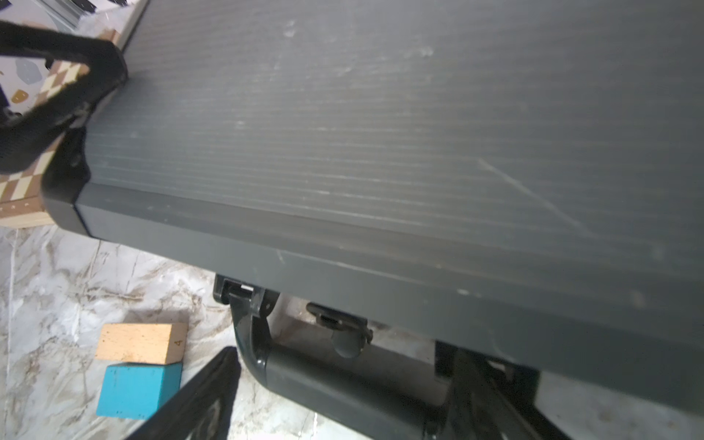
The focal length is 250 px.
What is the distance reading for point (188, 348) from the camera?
18.8cm

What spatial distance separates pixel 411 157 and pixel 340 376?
11.8cm

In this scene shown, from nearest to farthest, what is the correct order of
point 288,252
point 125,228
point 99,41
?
point 288,252 < point 125,228 < point 99,41

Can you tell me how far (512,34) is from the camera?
0.071 metres

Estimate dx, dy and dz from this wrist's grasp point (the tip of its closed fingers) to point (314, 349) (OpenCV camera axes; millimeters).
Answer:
(-22, 28, 65)

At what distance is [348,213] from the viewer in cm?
6.9

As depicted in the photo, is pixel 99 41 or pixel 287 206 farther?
pixel 99 41

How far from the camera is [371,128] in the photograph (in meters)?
0.075

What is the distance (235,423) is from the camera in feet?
0.531

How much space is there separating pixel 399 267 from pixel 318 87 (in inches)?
2.53

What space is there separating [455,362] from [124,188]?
0.150 meters

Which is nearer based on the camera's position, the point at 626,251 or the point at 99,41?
the point at 626,251

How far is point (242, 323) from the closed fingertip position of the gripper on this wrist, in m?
0.079

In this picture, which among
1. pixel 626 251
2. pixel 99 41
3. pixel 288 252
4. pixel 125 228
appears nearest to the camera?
pixel 626 251

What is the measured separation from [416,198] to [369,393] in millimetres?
107

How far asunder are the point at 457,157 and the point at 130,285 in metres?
0.288

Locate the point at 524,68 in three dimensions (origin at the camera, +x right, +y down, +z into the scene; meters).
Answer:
(0.049, -0.038, 0.067)

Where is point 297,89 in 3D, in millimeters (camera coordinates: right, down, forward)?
(-18, -44, 90)

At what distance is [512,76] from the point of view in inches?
2.67

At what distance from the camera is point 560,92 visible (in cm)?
6.3

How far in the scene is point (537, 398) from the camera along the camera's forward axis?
0.395ft

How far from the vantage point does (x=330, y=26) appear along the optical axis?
3.72 inches

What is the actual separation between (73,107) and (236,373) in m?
0.143

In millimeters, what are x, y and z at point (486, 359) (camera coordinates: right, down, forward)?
(47, 45, 83)

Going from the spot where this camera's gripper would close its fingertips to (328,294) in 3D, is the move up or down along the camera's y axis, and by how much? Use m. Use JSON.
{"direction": "up", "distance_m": 0.030}

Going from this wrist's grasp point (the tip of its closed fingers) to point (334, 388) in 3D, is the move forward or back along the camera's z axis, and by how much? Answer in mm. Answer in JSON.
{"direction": "forward", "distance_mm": 36}

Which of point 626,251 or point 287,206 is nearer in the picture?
point 626,251
